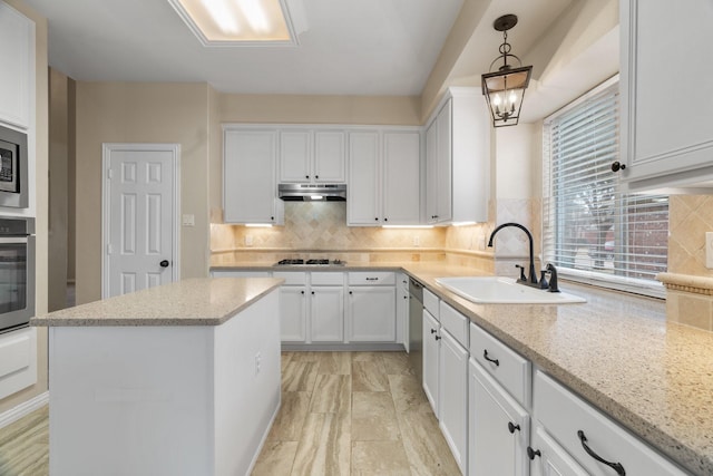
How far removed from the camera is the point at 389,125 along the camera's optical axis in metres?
3.73

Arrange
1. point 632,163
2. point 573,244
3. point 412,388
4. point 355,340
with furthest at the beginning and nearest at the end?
1. point 355,340
2. point 412,388
3. point 573,244
4. point 632,163

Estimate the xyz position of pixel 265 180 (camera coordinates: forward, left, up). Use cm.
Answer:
(370, 101, 65)

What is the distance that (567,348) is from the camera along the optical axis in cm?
91

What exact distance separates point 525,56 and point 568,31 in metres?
0.52

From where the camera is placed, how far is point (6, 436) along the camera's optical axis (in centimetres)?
204

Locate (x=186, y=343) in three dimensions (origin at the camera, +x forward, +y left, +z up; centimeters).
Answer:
(126, 64, -40)

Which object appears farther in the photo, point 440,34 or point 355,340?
point 355,340

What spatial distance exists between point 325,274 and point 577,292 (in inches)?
88.4

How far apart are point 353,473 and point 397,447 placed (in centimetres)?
32

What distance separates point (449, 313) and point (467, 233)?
1605mm

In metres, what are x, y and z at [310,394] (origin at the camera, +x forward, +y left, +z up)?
(2.55, 0.36, -1.20)

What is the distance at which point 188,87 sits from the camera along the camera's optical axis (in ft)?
11.2

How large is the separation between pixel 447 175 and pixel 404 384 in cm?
178

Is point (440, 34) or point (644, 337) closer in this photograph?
point (644, 337)

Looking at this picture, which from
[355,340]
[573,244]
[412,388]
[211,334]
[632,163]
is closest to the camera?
[632,163]

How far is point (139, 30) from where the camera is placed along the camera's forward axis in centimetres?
260

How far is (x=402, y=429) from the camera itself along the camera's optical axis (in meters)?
2.08

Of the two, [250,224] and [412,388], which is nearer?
[412,388]

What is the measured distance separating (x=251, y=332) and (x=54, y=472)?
2.79 ft

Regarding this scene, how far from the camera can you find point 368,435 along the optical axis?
2.03m

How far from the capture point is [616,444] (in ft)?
2.09

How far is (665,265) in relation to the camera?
1484 mm
